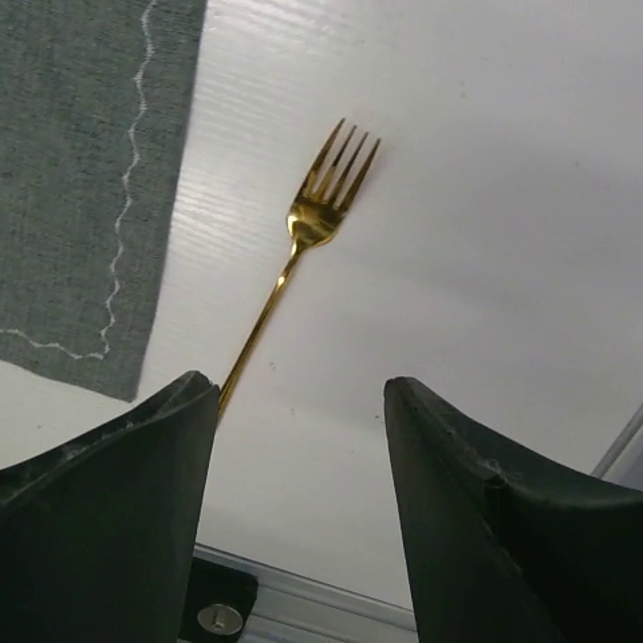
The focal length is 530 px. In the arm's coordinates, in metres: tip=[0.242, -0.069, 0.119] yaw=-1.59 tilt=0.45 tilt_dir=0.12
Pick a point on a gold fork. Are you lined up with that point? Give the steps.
Gold fork: pixel (318, 210)
Going straight down, the gripper lands at: (318, 263)
Offset right in the picture ≈ 0.000 m
Offset up in the picture ≈ 0.025 m
Picture right, in the arm's axes = (cos(yaw), sin(yaw)) = (cos(-1.59), sin(-1.59)) = (-0.019, -1.000)
Picture up, in the arm's axes = (-sin(yaw), cos(yaw)) = (1.000, -0.019)
Move = offset right × picture right + offset up × picture up = 0.000 × (-0.019, -1.000) + 0.025 × (1.000, -0.019) = (0.025, 0.000) m
Goal = tip + move = (0.242, -0.069) + (0.025, 0.000) = (0.267, -0.069) m
Distance to move = √(0.025² + 0.000²) = 0.025 m
Lined up (within 0.02 m)? 0.025 ≥ 0.02, so no
